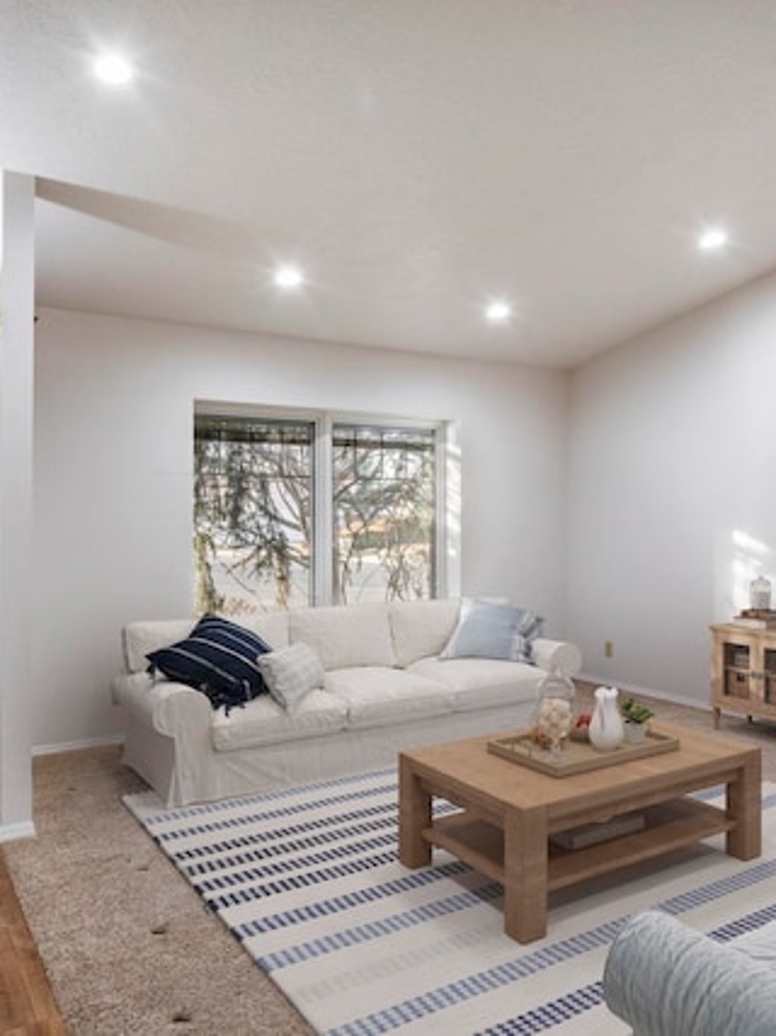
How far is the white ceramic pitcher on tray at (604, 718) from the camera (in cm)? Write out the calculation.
Endpoints: (606, 686), (606, 749)
Real span ≈ 23.7 cm
Span in the image = 749 - 686 = 63 px
Focal length ≈ 840 px
Distance from the camera = focal length · real span / span in the image = 840 · 23.7 / 63 = 316.0 cm
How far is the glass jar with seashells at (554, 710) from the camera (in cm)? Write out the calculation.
Endpoints: (561, 668), (544, 752)
Real span ≈ 32.4 cm
Span in the image = √((561 - 544)² + (752 - 668)²) = 86 px
Distance from the camera = focal length · real span / span in the image = 840 · 32.4 / 86 = 316.5 cm
